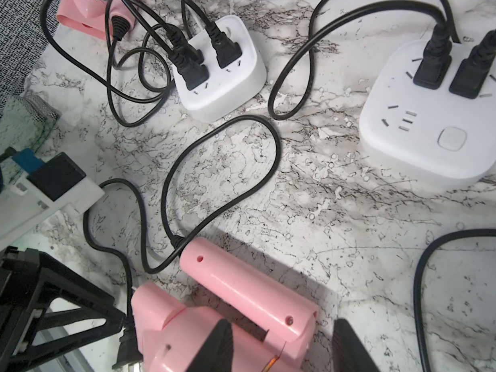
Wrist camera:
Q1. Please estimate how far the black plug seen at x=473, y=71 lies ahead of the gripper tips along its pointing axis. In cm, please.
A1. 13.2 centimetres

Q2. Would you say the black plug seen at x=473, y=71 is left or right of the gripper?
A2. Right

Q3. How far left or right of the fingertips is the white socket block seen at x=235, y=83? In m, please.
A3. 0.052 metres left

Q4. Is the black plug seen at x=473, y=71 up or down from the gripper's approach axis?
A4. Up

